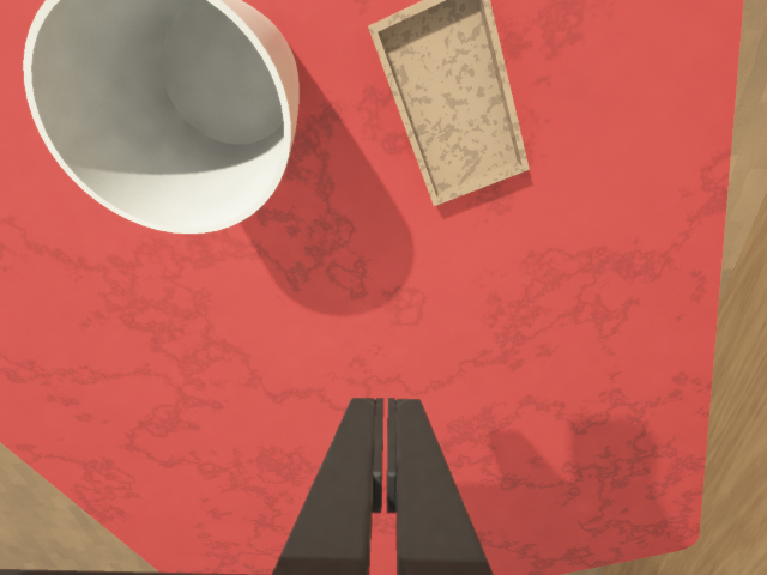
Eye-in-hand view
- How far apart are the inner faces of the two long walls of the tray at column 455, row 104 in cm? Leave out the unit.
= 3.8
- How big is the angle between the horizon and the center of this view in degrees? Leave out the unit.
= 57
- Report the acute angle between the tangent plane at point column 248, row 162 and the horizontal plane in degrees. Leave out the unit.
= 84
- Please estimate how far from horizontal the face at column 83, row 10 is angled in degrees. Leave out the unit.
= 87
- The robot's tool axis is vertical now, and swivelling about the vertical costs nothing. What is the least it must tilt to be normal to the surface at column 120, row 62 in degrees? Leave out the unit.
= 84
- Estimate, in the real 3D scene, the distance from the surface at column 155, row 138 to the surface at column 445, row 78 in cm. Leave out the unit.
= 11.3
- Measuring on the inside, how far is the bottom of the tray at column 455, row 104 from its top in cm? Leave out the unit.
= 0.8
